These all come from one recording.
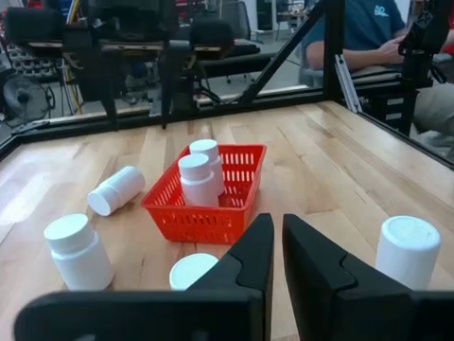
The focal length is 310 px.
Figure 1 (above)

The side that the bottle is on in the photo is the left.
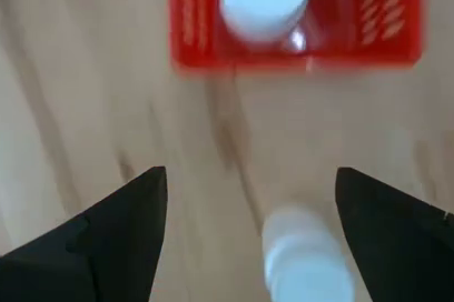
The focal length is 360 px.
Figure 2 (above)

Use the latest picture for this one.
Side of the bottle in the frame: right.
